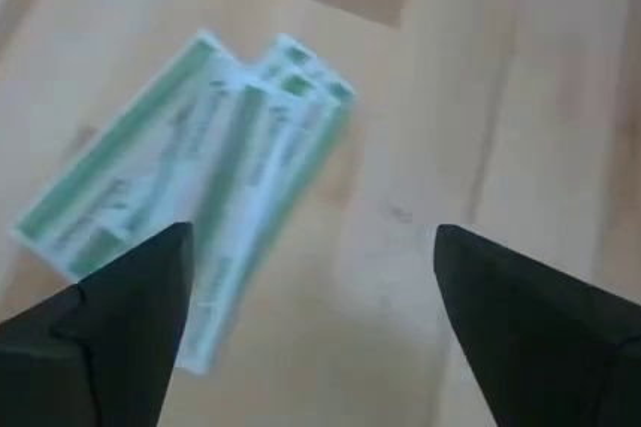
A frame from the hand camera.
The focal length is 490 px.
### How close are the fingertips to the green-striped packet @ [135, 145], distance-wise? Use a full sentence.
From the end effector fingertips to the green-striped packet @ [135, 145] it is 78 mm.

